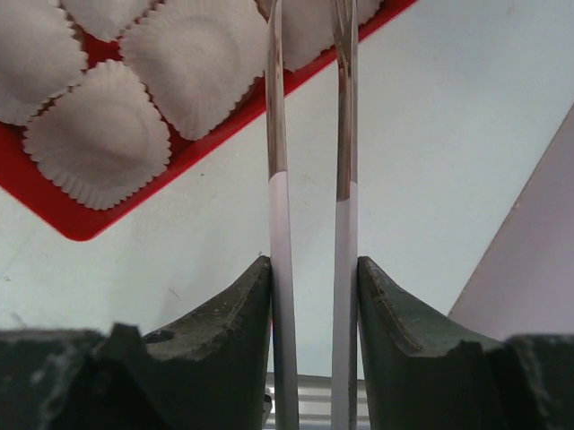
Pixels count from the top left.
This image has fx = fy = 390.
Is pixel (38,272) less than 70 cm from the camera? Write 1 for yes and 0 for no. 1
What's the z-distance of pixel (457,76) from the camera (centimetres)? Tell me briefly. The depth is 29.6 cm.
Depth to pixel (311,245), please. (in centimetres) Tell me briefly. Close to 34.1 cm.
